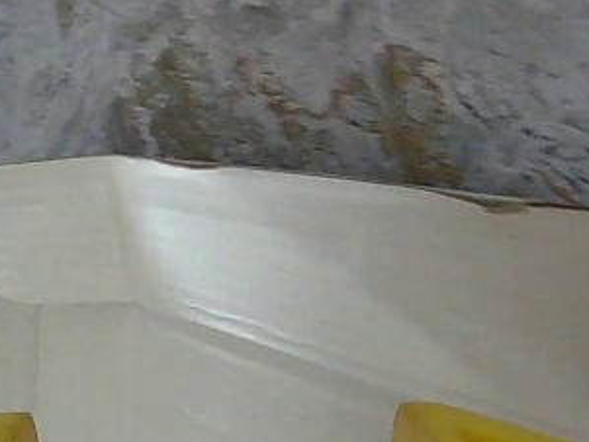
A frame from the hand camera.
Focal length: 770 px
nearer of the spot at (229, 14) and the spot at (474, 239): The spot at (474, 239).
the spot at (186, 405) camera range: 17.7 cm.
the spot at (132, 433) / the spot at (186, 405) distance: 2.5 cm.
